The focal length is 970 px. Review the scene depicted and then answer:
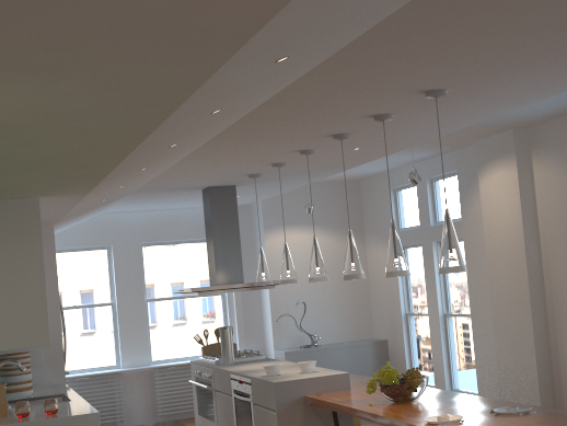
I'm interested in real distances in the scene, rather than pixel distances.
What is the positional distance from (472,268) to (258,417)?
9.91ft

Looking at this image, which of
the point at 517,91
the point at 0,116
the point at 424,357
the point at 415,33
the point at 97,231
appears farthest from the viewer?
the point at 97,231

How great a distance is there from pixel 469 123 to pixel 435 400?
73.9 inches

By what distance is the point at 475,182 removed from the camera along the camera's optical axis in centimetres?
936

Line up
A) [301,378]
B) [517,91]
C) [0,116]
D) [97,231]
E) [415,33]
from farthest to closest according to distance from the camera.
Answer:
[97,231], [301,378], [517,91], [415,33], [0,116]

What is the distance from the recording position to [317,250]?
7232 mm

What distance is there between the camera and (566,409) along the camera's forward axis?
319 inches

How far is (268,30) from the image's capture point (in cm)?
271

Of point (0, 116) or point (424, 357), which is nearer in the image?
point (0, 116)

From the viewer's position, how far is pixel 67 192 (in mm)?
6375

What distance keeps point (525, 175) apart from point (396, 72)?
161 inches

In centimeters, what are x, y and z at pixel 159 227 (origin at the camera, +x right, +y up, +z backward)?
(-150, -17, -1191)

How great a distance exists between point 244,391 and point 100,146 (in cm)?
390

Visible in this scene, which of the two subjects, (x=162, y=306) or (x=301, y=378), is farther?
(x=162, y=306)

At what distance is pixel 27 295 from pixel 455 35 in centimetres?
366

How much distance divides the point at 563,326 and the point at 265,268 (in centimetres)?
261

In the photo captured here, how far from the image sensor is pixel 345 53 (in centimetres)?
415

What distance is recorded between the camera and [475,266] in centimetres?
946

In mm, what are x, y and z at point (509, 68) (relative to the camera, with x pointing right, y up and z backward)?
(1122, 717, -4771)

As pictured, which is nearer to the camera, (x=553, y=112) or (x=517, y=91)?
(x=517, y=91)

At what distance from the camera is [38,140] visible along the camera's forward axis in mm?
4207

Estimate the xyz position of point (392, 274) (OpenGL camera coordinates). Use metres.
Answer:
(0.66, -0.37, -5.81)

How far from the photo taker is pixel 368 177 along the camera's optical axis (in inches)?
466
